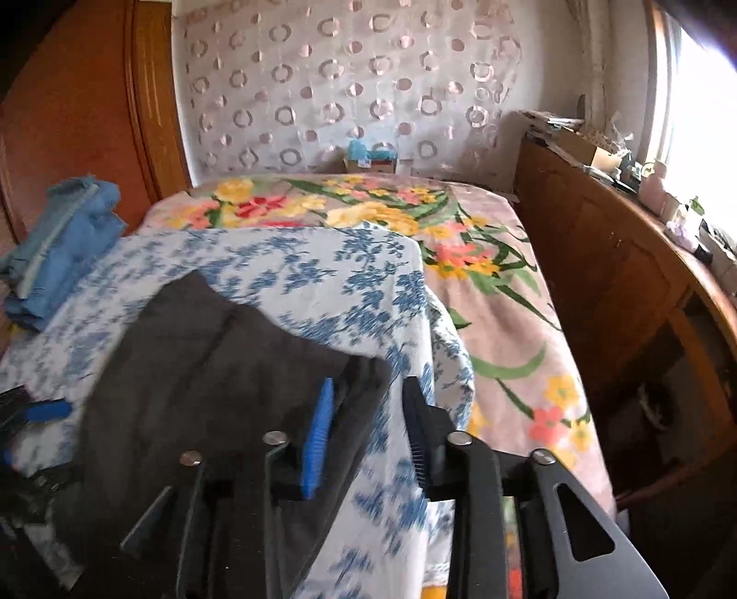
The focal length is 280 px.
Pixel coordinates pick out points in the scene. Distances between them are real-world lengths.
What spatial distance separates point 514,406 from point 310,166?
1853 mm

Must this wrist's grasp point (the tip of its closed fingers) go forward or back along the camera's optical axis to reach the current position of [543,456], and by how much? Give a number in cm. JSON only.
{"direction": "back", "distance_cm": 6.1}

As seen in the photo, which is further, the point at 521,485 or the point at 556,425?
the point at 556,425

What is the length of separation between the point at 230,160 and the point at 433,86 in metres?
1.454

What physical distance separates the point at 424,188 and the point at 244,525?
1.118m

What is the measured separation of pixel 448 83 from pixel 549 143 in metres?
0.693

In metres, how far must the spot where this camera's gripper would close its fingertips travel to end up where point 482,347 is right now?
0.430

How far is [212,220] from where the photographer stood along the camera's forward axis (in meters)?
0.805

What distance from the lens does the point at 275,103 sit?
4.593 feet

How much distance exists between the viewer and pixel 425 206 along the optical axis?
2.914 feet

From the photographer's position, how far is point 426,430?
8.7cm

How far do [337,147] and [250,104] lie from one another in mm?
688

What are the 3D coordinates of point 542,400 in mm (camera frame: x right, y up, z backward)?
(300, -143, -409)

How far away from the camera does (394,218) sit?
81.3 centimetres

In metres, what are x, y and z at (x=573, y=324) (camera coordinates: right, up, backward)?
(0.933, -0.034, -1.054)

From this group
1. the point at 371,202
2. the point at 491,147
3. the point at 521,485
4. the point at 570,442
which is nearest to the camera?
the point at 521,485

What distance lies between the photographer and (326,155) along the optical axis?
5.460 feet

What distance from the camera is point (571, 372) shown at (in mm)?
440

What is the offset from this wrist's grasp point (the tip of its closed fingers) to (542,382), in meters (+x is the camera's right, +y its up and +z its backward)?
(0.311, -0.080, -0.304)

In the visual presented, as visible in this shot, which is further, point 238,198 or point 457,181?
point 457,181

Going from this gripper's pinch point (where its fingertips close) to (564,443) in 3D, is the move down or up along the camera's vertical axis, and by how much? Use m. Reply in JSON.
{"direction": "down", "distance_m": 0.168}

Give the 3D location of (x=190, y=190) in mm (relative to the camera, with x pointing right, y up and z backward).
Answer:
(-775, 551, -994)

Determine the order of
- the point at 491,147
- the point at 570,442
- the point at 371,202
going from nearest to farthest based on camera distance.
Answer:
the point at 570,442 < the point at 371,202 < the point at 491,147

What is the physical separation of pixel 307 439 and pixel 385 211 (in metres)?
0.850

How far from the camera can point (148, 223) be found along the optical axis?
76.7 cm

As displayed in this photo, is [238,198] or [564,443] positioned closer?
[564,443]

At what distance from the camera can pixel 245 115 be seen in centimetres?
144.4
